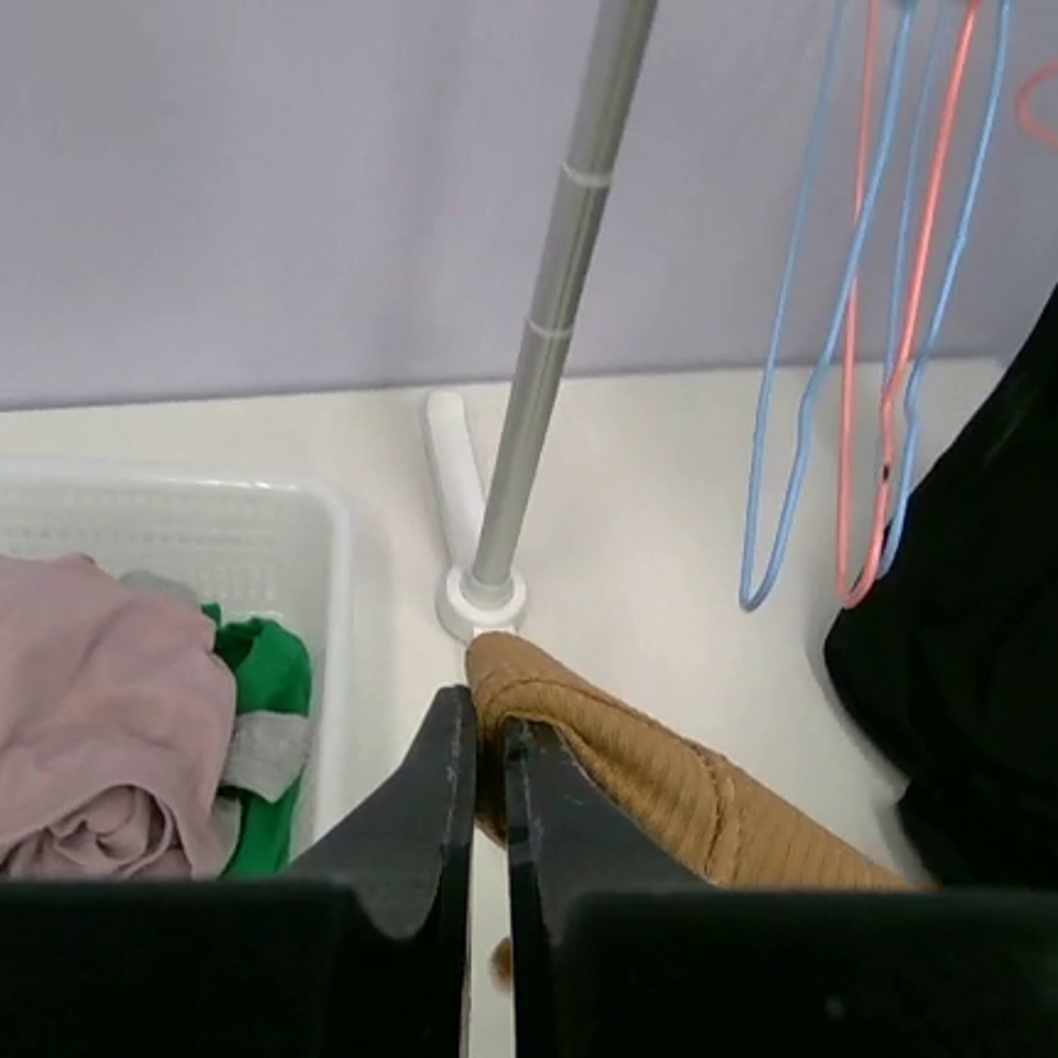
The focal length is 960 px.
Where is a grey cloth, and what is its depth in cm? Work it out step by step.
Position in the image: (268, 749)
Edge pixels: (259, 793), (277, 712)
Span in the image = √((277 − 259)² + (793 − 712)²) = 83 px
Actual span ≈ 4.3 cm
Depth = focal length × actual span ÷ span in the image = 960 × 4.3 ÷ 83 = 49.7 cm
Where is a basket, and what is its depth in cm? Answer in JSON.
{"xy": [256, 546], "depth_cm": 58.9}
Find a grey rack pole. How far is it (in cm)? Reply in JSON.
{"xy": [605, 96], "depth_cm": 35.7}
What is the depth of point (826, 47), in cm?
59.6
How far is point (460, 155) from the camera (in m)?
0.608
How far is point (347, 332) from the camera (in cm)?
71.3
